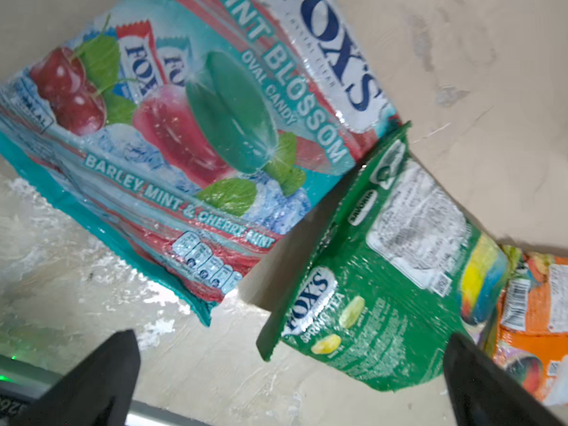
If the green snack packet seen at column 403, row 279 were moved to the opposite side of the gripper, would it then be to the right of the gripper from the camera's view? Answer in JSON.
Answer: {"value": "no"}
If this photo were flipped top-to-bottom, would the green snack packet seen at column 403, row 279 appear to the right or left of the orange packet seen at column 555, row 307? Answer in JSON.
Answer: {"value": "left"}
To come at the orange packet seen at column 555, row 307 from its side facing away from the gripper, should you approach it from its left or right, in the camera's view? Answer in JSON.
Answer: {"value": "right"}
